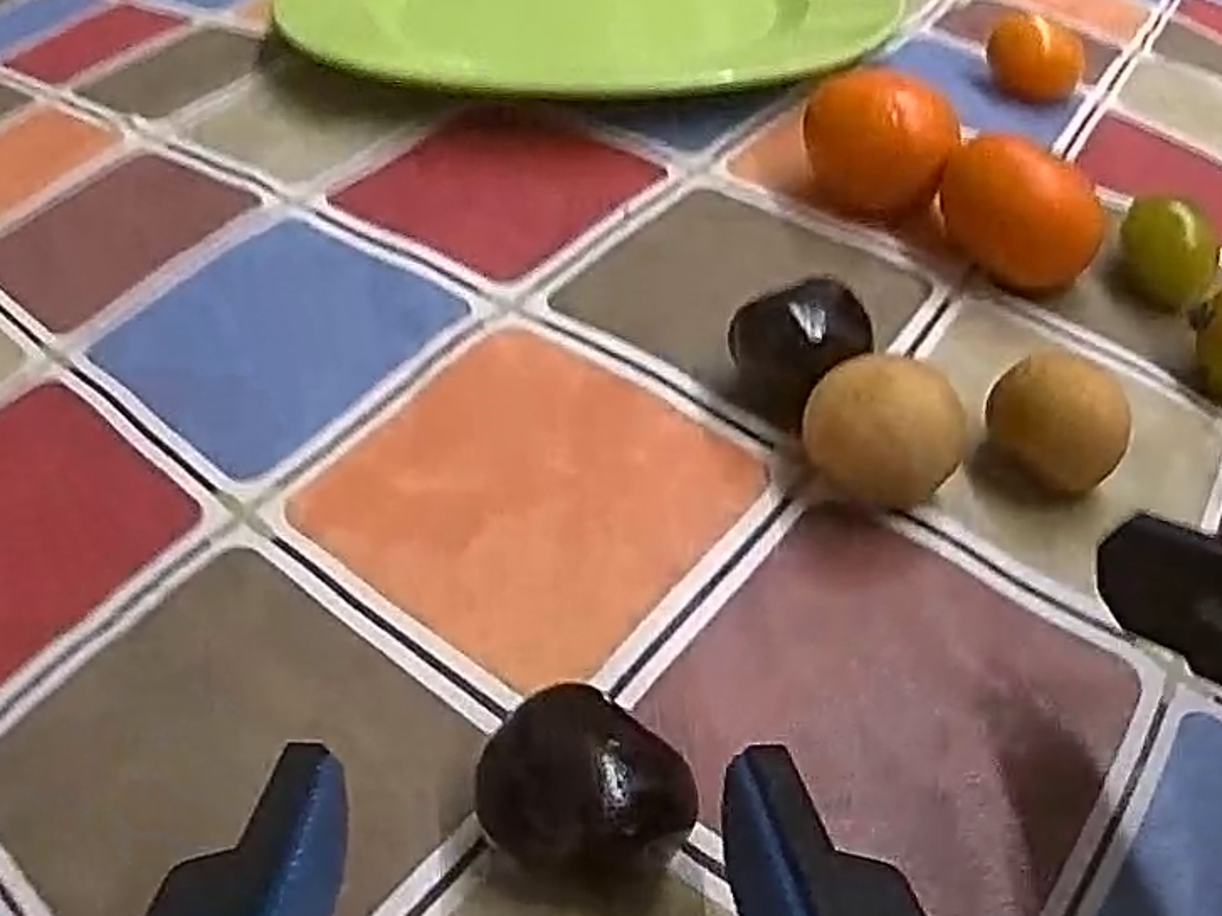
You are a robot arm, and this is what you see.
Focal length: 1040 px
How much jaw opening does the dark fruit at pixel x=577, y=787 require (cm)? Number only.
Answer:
2.7
